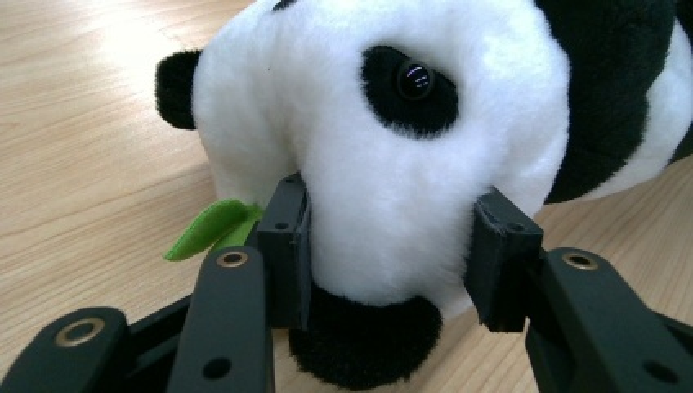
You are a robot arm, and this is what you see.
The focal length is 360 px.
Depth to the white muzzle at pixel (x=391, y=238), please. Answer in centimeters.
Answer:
Approximately 9.6 cm.
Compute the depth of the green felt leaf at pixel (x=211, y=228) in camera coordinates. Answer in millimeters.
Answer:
Close to 105 mm.
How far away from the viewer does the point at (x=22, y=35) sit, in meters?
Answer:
Estimated at 0.207 m.
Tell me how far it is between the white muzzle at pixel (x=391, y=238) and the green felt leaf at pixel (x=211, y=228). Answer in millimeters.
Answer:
They're about 53 mm apart.
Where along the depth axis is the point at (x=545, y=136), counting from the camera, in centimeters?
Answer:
That's 8.8 cm.
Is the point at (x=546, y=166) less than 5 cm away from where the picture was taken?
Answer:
No
